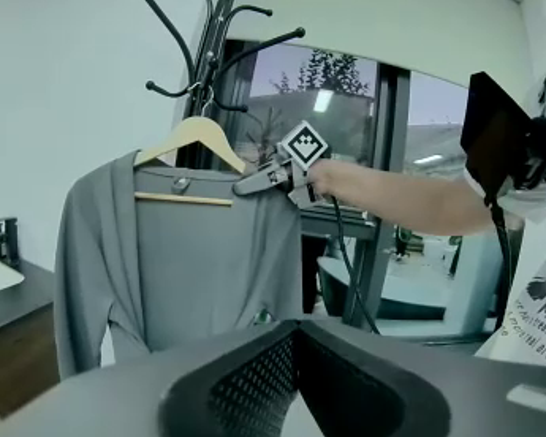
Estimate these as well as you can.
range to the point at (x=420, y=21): 27.8 inches
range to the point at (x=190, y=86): 17.7 inches
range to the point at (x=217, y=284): 18.0 inches
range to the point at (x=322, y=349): 3.4 inches
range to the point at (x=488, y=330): 41.8 inches
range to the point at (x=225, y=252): 17.9 inches
